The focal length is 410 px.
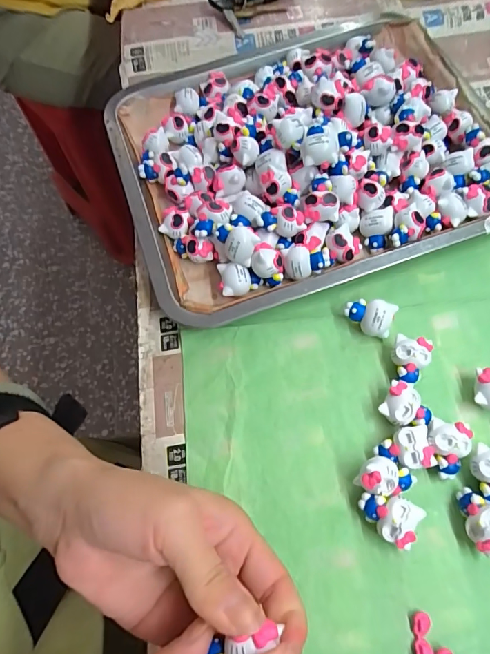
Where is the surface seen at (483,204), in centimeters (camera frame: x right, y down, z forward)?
(18.6, -9.5, 30.9)

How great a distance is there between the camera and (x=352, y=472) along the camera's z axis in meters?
0.253

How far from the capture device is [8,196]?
1.519 metres

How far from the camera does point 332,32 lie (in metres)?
0.405

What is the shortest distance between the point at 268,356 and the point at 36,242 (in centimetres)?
133.4

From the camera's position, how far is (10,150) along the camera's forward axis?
1657 millimetres

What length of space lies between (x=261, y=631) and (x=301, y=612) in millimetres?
27

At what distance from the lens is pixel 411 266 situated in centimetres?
31.5

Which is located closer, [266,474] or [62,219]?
[266,474]

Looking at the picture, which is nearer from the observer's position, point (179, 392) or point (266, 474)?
point (266, 474)

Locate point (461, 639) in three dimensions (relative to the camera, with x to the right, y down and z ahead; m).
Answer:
(0.119, 0.171, 0.212)

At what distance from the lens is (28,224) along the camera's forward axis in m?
1.449

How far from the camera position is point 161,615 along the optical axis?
18.9cm

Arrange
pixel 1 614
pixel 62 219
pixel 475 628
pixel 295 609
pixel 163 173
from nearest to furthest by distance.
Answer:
pixel 295 609, pixel 475 628, pixel 1 614, pixel 163 173, pixel 62 219

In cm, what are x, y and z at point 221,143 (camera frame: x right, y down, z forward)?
(-1.7, -14.7, 34.0)

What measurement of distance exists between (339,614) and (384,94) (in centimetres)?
37.5

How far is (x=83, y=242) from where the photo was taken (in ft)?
4.539

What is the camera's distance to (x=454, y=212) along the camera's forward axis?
1.006 feet

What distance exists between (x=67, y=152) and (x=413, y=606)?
1207 mm

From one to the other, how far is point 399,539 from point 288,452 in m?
0.080

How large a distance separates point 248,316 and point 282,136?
135 mm

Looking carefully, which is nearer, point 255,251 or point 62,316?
point 255,251

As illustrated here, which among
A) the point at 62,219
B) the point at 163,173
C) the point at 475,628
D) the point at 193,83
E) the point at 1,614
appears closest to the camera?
the point at 475,628
